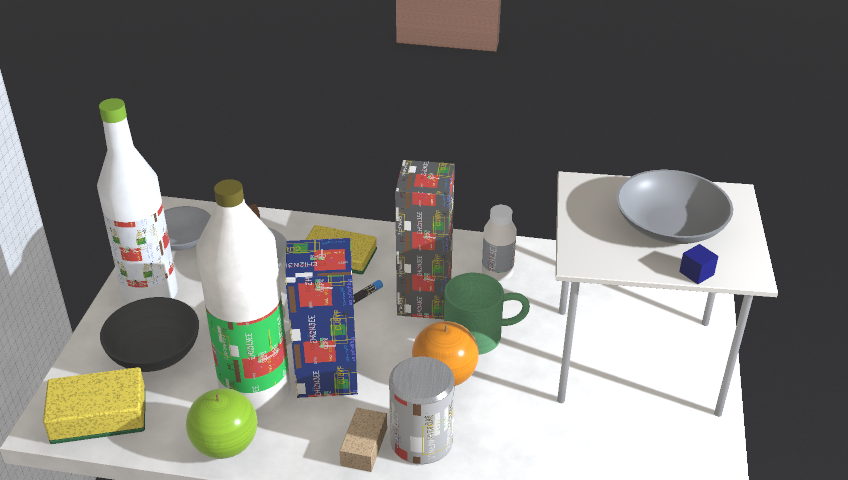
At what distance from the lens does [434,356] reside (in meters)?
1.284

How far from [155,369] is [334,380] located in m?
0.226

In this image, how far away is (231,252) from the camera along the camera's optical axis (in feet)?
3.757

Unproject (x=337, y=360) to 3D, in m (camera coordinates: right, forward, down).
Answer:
(-0.105, 1.281, 0.146)

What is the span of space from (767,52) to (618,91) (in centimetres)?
58.2

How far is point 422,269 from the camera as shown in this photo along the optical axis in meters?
1.379

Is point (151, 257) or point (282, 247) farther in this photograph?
point (282, 247)

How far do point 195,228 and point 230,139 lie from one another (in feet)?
4.892

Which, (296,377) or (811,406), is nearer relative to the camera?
(296,377)

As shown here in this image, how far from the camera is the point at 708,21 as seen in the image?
3.625 meters

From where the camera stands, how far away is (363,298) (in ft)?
4.787

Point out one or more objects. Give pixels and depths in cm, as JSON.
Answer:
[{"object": "box", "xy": [363, 439], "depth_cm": 122.7}]

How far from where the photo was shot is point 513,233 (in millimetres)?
1455

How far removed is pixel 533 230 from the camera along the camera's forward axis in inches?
106.38

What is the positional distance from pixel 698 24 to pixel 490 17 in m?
0.762

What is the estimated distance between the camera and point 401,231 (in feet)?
4.411

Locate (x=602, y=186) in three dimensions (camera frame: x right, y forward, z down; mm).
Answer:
(219, 1300, -66)

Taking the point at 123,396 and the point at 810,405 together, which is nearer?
the point at 123,396
